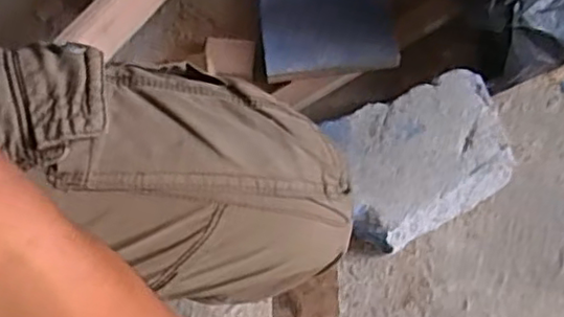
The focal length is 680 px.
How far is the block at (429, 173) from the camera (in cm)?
65.2
